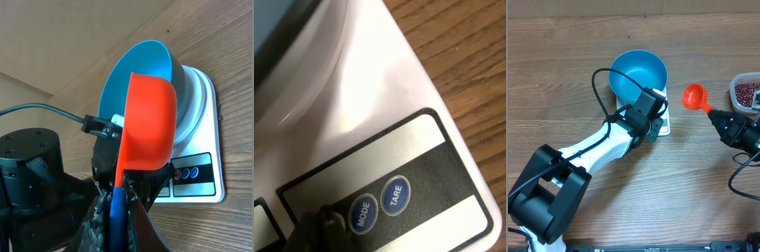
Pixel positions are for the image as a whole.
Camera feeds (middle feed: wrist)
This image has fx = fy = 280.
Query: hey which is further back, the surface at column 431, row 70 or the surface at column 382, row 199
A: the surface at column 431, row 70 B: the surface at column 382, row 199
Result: A: the surface at column 431, row 70
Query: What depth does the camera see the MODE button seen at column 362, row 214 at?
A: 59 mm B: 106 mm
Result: B: 106 mm
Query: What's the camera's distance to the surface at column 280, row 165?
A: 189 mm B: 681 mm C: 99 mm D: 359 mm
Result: C: 99 mm
